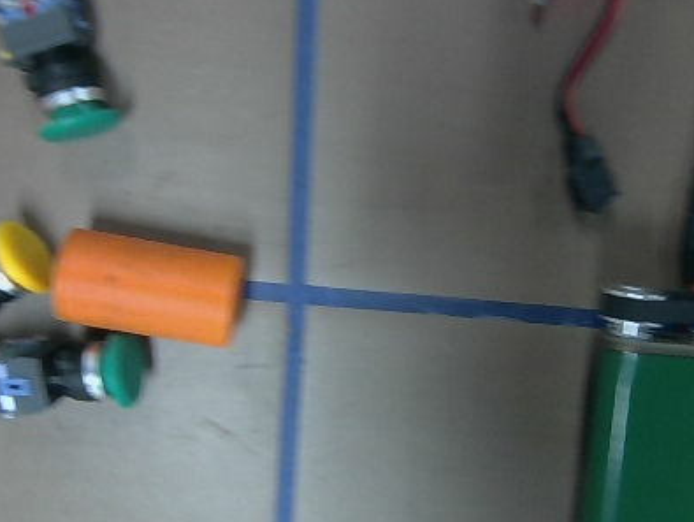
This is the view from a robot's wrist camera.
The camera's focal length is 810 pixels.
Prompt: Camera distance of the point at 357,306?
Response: Approximately 0.429 metres

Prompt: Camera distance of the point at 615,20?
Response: Approximately 0.406 metres

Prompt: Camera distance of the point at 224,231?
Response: Approximately 0.424 metres

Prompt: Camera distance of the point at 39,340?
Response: Approximately 0.430 metres

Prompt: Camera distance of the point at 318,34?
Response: Approximately 0.408 metres

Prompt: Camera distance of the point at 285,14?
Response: Approximately 0.407 metres

